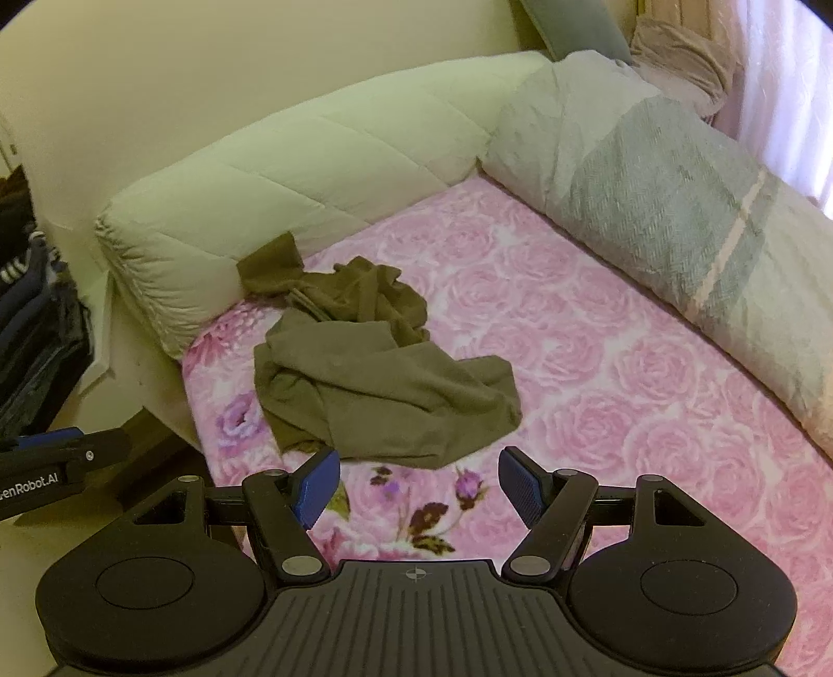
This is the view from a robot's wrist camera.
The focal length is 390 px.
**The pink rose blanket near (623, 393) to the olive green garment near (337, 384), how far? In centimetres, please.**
Best guess: 38.1 centimetres.

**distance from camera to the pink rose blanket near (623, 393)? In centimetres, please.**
About 47.9 centimetres.

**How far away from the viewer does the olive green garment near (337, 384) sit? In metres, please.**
Somewhere near 0.464 metres.

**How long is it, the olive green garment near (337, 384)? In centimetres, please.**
It's 34.9 centimetres long.

